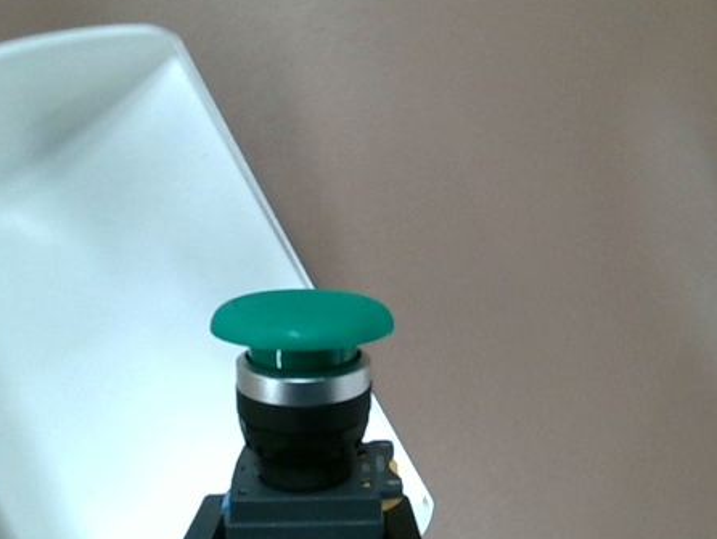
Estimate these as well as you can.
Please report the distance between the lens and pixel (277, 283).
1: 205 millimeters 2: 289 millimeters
2: 289 millimeters

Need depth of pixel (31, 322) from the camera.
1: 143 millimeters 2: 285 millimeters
2: 285 millimeters

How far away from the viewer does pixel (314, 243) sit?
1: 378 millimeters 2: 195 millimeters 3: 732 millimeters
1: 378 millimeters

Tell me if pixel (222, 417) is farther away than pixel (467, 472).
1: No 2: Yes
1: No

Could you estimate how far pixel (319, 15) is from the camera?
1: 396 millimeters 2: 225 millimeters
1: 396 millimeters

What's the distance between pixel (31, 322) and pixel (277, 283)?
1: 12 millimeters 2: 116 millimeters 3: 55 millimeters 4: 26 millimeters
2: 116 millimeters

